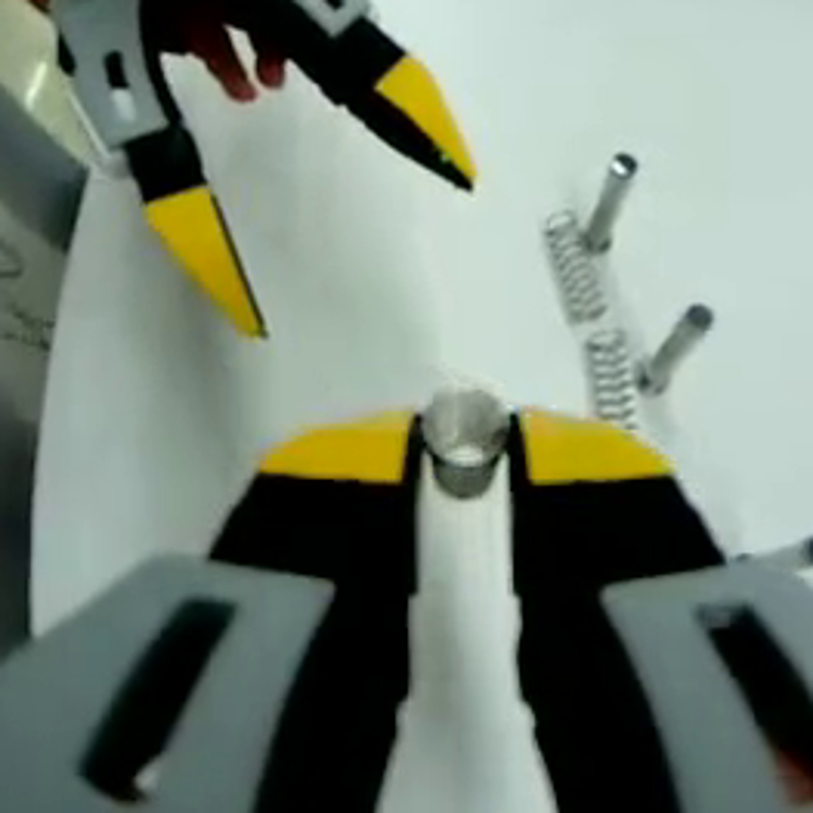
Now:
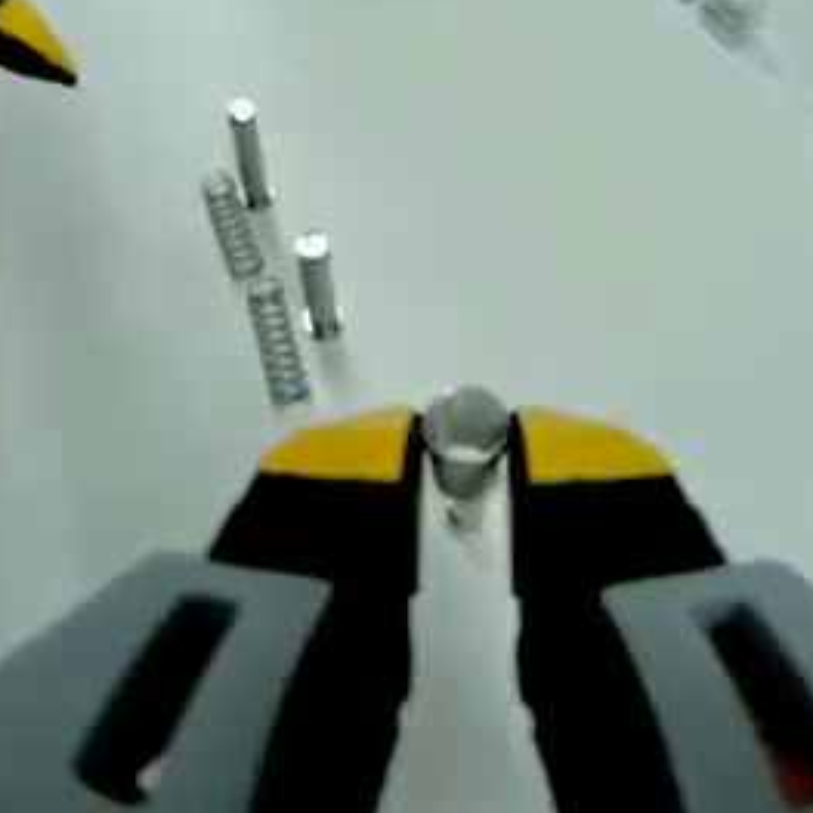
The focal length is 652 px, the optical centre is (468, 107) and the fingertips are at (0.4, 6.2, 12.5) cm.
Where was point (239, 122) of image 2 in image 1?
[617, 174]
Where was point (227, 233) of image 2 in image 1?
[568, 272]
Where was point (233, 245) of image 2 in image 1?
[572, 285]
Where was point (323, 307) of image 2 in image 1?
[660, 367]
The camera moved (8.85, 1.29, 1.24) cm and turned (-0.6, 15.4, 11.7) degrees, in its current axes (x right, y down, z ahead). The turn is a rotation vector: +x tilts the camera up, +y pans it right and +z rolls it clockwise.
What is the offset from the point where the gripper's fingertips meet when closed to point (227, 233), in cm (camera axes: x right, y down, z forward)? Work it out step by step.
In image 1: (568, 272)
Lens distortion: too large to triangulate
Depth ≈ 27.3 cm
Right of the camera ≈ -10.7 cm
Down from the camera ≈ 5.6 cm
From the fingertips = (right, down, depth) - fingertips = (-10.7, 5.6, 27.3) - (0.4, 6.2, 12.5) = (-11.1, -0.6, 14.8) cm
Between the fingers? no
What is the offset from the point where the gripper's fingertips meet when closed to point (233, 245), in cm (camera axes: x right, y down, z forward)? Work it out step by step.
In image 1: (572, 285)
Lens distortion: too large to triangulate
Depth ≈ 26.9 cm
Right of the camera ≈ -10.3 cm
Down from the camera ≈ 6.1 cm
From the fingertips = (right, down, depth) - fingertips = (-10.3, 6.1, 26.9) - (0.4, 6.2, 12.5) = (-10.7, -0.1, 14.4) cm
Between the fingers? no
